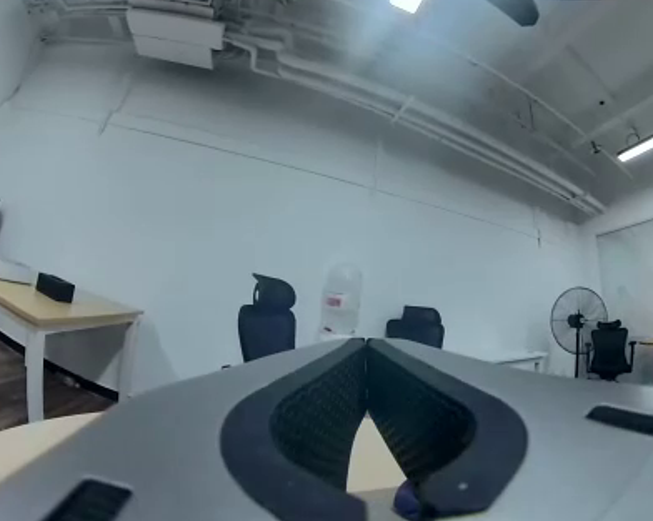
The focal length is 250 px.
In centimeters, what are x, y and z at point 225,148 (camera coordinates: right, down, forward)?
(-92.2, -95.2, 205.4)

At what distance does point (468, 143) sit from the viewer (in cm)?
203.1

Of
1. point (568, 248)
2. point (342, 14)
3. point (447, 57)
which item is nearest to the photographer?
point (342, 14)

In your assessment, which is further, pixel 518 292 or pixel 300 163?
pixel 518 292

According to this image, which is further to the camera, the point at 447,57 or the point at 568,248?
the point at 568,248

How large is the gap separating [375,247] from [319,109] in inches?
60.34

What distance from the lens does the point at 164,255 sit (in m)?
1.85

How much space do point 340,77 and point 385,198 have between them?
115.9cm

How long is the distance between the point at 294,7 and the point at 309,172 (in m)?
1.65

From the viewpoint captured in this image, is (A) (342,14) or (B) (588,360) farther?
(B) (588,360)

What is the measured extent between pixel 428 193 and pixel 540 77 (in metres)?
2.10

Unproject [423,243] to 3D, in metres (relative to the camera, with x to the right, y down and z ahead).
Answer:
(0.924, -0.143, 2.270)

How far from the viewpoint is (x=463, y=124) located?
1853mm

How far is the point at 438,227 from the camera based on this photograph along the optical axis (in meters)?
2.33

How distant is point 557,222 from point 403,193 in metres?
2.80

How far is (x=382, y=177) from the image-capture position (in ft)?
7.53

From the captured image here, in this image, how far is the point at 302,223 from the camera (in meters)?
2.10

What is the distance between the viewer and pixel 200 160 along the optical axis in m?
2.00

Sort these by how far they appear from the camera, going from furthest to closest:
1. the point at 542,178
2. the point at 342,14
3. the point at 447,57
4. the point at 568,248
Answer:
the point at 568,248 > the point at 542,178 > the point at 447,57 > the point at 342,14

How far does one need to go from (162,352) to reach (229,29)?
8.439 ft

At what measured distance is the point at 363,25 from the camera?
1.75m

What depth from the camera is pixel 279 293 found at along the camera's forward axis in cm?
133.0

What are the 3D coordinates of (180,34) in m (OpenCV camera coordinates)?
(-1.338, -1.807, 1.497)
